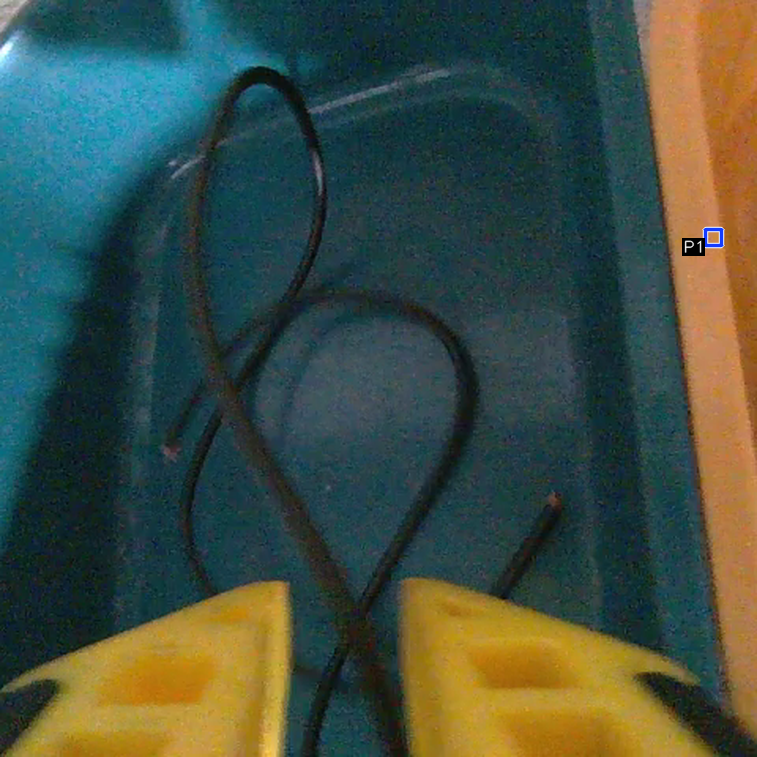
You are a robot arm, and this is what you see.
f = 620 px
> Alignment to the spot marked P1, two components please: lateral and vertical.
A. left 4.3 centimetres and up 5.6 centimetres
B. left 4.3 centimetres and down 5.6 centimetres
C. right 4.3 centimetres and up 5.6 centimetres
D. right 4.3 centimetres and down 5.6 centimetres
C. right 4.3 centimetres and up 5.6 centimetres
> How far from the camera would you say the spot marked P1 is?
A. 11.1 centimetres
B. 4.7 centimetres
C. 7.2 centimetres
C. 7.2 centimetres
